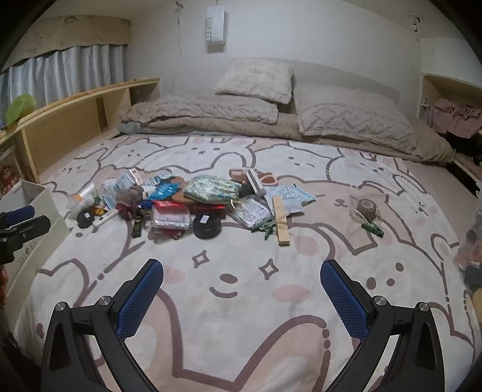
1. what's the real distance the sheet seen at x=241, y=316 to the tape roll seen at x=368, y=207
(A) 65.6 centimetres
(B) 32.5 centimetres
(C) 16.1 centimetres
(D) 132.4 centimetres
B
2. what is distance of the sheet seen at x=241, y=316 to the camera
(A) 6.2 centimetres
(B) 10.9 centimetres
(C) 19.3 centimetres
C
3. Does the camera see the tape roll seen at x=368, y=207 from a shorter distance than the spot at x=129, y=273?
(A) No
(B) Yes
A
